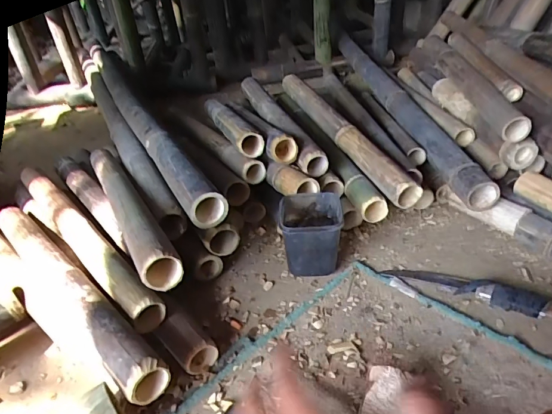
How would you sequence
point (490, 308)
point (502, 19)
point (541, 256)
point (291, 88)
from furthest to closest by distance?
point (502, 19) > point (291, 88) > point (541, 256) > point (490, 308)

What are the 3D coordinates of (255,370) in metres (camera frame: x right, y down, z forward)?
(-0.030, 0.242, 0.609)

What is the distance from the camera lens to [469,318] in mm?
651

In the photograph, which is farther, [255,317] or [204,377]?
[255,317]

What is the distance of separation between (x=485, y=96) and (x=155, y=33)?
182.0 cm

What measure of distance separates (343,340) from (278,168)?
0.372 metres

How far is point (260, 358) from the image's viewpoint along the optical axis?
624mm

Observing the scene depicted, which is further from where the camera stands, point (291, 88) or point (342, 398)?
point (291, 88)

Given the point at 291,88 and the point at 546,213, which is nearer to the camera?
the point at 546,213

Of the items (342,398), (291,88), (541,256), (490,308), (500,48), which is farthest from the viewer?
(291,88)

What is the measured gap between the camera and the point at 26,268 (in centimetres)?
76.2

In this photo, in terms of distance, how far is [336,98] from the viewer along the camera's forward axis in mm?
1301

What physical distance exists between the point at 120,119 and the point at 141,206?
1.762 feet

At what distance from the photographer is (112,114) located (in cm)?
121.8

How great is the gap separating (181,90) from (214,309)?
1.179m

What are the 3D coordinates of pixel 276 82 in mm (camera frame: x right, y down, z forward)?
(2, -510, 1683)

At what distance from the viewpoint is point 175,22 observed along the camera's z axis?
206.8cm

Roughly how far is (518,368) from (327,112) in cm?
67.2

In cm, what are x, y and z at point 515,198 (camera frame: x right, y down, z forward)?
(47.3, -1.7, 80.9)

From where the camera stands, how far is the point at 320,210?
0.789 metres

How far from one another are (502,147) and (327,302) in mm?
477

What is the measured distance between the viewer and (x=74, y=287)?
650mm

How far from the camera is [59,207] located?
2.792 feet
